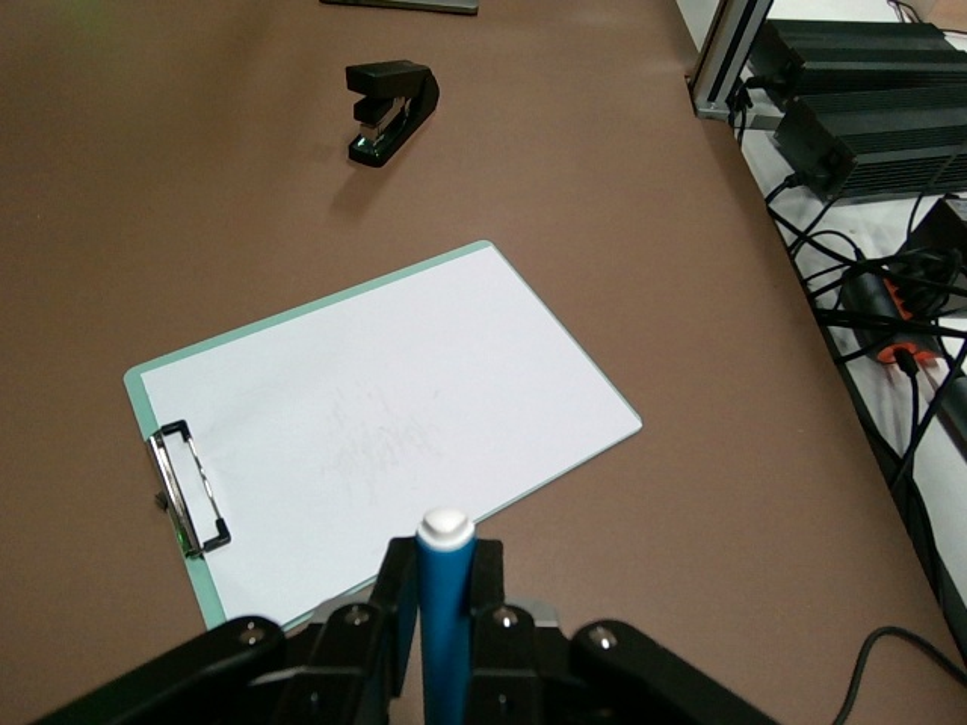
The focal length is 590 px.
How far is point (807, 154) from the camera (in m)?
0.627
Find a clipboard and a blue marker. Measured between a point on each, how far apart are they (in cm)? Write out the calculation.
Clipboard: pixel (428, 385), depth ≈ 43.1 cm
Blue marker: pixel (444, 535), depth ≈ 14.1 cm
Difference in the image plane ≈ 4.2 cm
Depth difference = 43.1 − 14.1 = 29.0 cm
Total distance = √(difference in the image plane² + depth difference²) = √(4.2² + 29.0²) = 29.3 cm
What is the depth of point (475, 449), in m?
0.404
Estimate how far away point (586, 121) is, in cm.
66.0
